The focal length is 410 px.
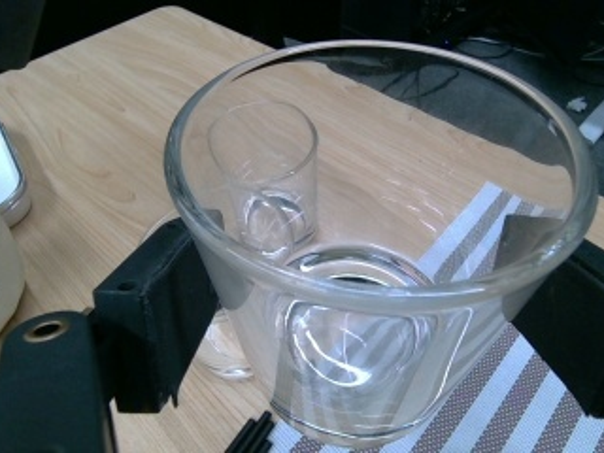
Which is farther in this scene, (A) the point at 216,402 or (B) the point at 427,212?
(A) the point at 216,402

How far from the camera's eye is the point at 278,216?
0.362 ft

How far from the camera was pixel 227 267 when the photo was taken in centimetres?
5.9

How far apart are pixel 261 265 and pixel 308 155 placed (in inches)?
2.14

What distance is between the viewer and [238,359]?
9.31 inches

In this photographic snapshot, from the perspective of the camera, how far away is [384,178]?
106 millimetres

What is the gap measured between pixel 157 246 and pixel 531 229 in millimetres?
69

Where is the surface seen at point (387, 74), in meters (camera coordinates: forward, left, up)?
(0.089, -0.019, 0.034)

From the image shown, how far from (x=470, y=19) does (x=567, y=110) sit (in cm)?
54.6

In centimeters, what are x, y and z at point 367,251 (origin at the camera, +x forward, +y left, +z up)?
(12.7, -2.0, -0.8)

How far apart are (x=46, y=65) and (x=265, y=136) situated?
1.696 ft

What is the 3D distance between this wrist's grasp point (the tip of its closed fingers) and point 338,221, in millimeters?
14

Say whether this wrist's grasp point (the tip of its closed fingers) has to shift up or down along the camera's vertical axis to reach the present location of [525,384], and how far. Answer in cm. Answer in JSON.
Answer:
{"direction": "down", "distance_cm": 8.1}

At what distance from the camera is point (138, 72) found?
463 mm

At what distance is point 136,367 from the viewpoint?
0.212 ft

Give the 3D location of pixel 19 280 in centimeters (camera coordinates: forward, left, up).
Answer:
(26.2, 17.4, -3.3)

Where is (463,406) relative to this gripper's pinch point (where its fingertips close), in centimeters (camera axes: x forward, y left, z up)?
(10.3, -7.2, -9.1)

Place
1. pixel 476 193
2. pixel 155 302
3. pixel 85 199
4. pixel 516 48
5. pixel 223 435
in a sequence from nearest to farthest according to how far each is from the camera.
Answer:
pixel 155 302 → pixel 476 193 → pixel 223 435 → pixel 85 199 → pixel 516 48

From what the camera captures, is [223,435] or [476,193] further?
[223,435]

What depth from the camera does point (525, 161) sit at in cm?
7.9

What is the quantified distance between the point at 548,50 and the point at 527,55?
11.1 cm

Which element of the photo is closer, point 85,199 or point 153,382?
point 153,382

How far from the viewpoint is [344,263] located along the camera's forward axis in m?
0.129

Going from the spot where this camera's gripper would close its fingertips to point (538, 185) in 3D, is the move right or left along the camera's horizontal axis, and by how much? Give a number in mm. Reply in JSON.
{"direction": "right", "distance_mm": 29}

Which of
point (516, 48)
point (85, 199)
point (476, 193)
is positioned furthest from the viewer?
point (516, 48)

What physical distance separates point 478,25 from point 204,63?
1.598 meters

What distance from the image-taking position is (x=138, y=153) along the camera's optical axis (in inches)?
14.70
